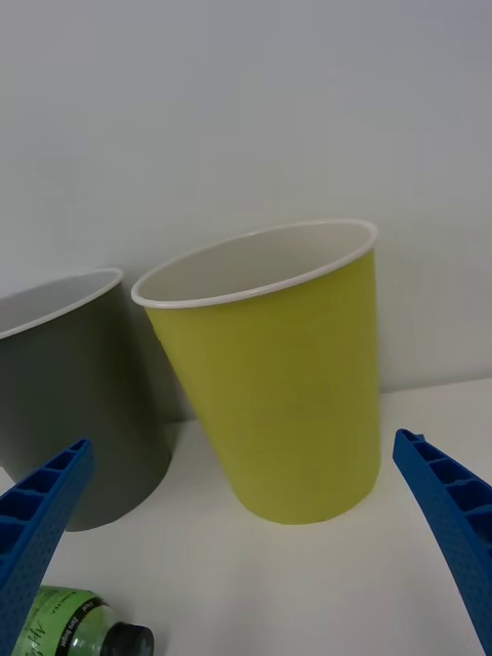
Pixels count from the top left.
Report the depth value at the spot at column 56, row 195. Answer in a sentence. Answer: The camera is separated from the spot at column 56, row 195 by 17.3 inches.
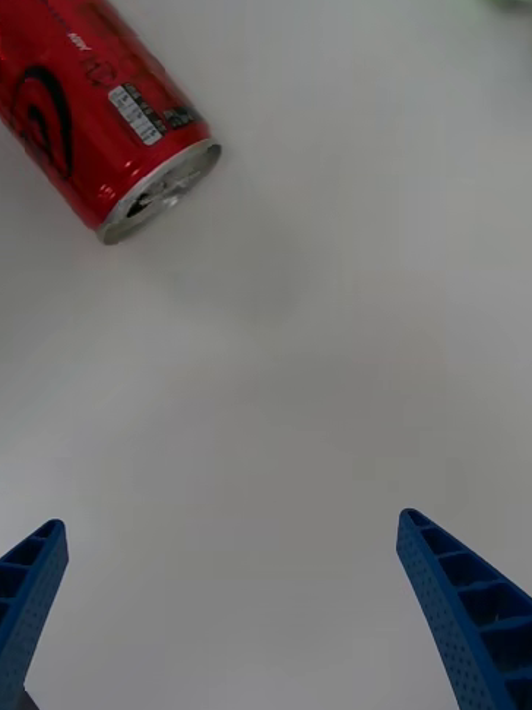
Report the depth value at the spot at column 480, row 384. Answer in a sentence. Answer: The camera is separated from the spot at column 480, row 384 by 9.3 inches.
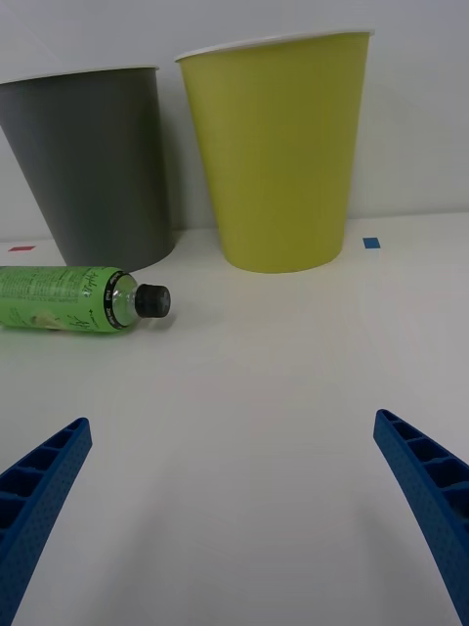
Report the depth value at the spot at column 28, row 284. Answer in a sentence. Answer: The camera is separated from the spot at column 28, row 284 by 14.4 inches.
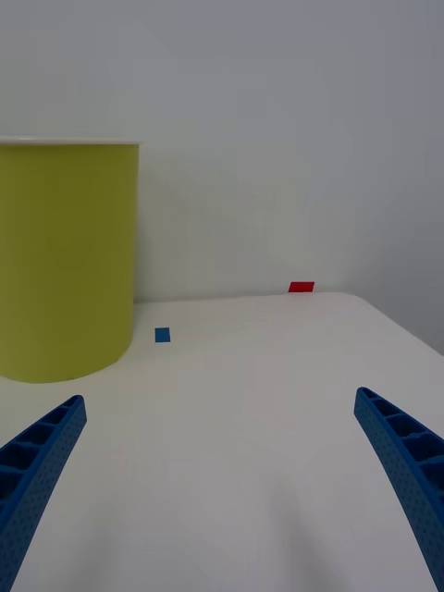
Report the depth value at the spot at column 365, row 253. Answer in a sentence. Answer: The camera is separated from the spot at column 365, row 253 by 23.7 inches.
